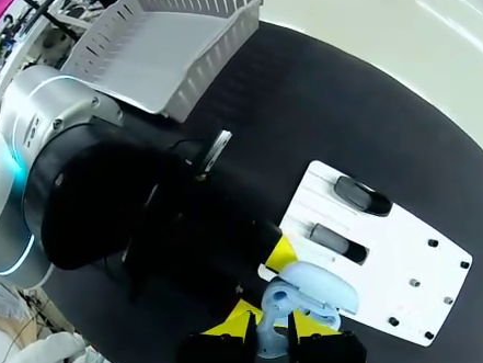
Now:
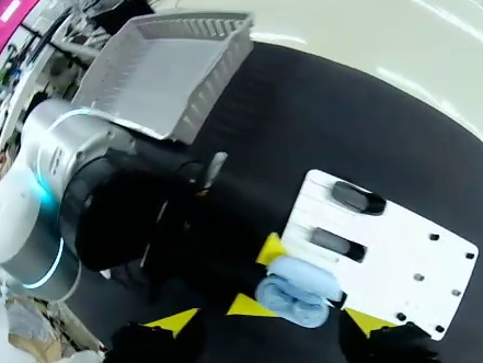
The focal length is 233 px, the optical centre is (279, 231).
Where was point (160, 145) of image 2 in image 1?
[150, 120]
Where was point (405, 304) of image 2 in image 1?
[399, 309]
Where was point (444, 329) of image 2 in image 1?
[433, 336]
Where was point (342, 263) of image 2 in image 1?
[339, 263]
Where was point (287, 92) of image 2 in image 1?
[293, 77]
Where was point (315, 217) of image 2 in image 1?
[315, 213]
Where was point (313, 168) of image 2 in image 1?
[316, 159]
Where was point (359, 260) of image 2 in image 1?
[360, 262]
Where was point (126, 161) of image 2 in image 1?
[111, 133]
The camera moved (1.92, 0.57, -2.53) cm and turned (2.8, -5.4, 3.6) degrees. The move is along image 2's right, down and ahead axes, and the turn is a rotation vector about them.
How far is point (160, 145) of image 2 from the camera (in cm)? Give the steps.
Match in image 1: (150, 120)
Lens distortion: too large to triangulate
Depth by eye ≈ 32.0 cm
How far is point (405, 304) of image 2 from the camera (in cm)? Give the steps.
Match in image 1: (399, 309)
Lens distortion: too large to triangulate
Depth by eye ≈ 27.5 cm
